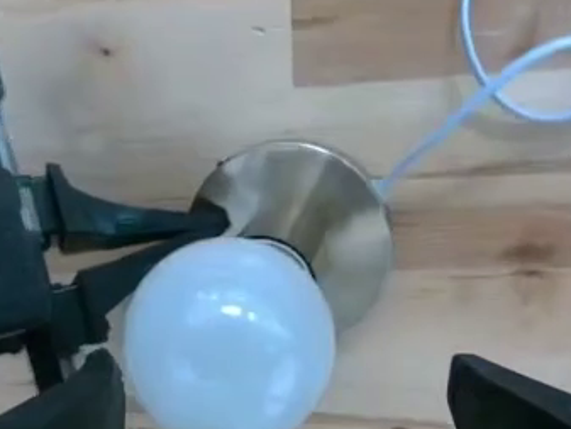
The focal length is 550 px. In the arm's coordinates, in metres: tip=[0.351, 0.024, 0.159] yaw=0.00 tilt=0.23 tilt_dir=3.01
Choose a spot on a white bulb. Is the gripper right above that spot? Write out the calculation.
White bulb: pixel (227, 317)
Where the gripper would land: (310, 312)
Offset right in the image ≈ -0.020 m
Offset up in the image ≈ 0.000 m
Image right, in the arm's axes = (cos(yaw), sin(yaw)) = (cos(0.00), sin(0.00)) = (1.000, 0.000)
Image up, in the arm's axes = (-sin(yaw), cos(yaw)) = (0.000, 1.000)
Move = offset right × image right + offset up × image up = -0.020 × (1.000, 0.000) + 0.000 × (0.000, 1.000) = (-0.020, 0.000) m
Target = tip + move = (0.351, 0.024) + (-0.020, 0.000) = (0.331, 0.024) m
Length of the move = √((-0.020)² + 0.000²) = 0.02000 m
Lined up (within 0.02 m)? 0.02000 ≥ 0.02, so no
